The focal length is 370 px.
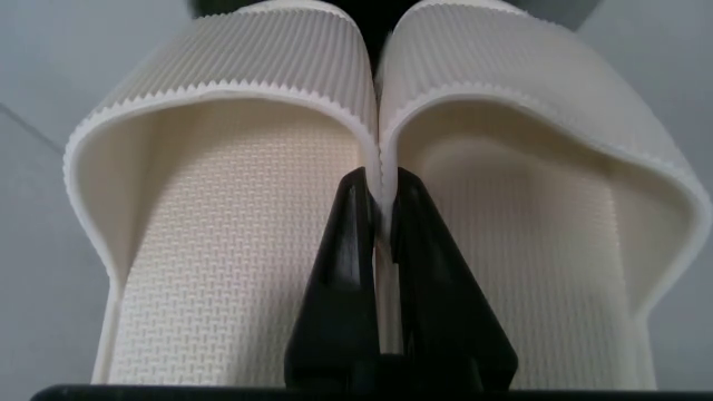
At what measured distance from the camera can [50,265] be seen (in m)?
0.660

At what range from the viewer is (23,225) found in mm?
686

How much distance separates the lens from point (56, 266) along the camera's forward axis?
660 millimetres

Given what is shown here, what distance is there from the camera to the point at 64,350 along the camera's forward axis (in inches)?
24.51

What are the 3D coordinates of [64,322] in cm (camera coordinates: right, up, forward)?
(-50.6, -22.0, 63.2)

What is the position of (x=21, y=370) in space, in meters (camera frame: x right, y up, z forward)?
(-0.560, -0.294, 0.611)

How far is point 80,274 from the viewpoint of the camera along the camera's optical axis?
65.8cm

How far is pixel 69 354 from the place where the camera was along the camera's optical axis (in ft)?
2.041

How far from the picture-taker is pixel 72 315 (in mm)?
636

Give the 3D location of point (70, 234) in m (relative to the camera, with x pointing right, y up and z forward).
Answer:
(-0.534, -0.070, 0.683)

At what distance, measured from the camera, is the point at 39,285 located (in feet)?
2.115

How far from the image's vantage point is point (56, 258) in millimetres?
665
